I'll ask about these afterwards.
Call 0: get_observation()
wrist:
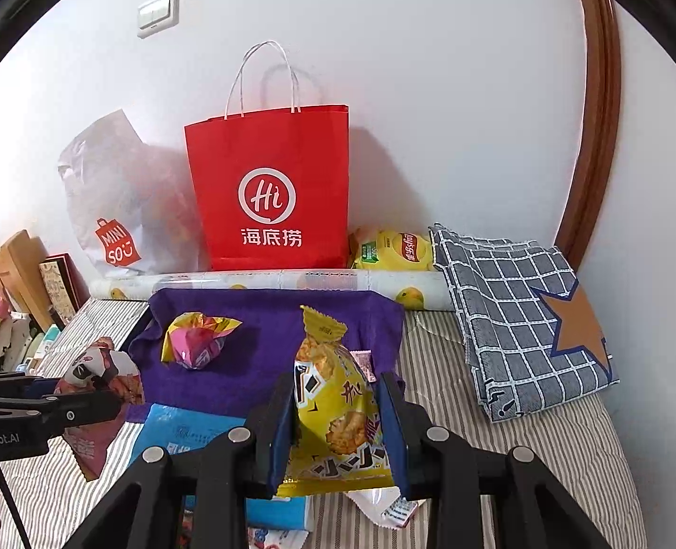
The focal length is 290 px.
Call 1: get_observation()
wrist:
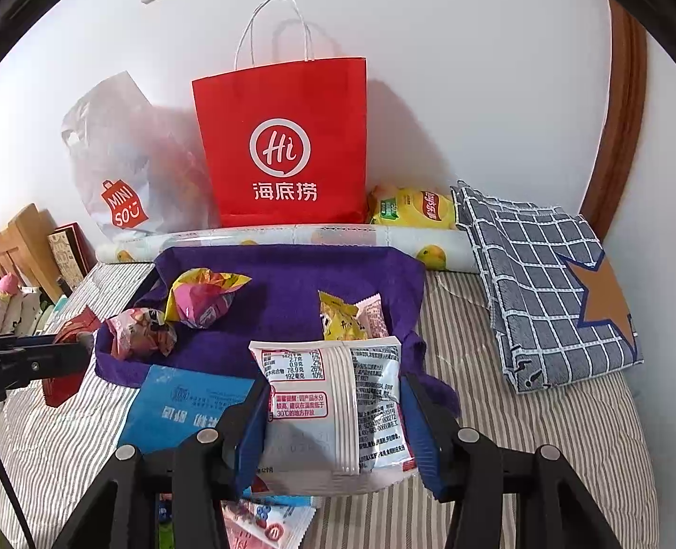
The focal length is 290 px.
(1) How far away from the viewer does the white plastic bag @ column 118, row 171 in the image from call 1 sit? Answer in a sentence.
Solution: The white plastic bag @ column 118, row 171 in the image from call 1 sits about 33.3 centimeters away.
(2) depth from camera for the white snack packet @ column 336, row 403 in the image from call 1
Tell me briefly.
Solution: Somewhere near 9.8 centimeters.
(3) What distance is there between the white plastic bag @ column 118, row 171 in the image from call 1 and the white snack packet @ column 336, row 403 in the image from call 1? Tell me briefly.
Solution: Around 46.0 centimeters.
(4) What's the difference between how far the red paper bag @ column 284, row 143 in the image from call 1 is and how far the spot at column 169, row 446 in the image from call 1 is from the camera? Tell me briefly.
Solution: Just about 19.9 centimeters.
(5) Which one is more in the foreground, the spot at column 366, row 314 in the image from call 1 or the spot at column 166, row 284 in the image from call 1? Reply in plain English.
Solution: Closer: the spot at column 366, row 314 in the image from call 1
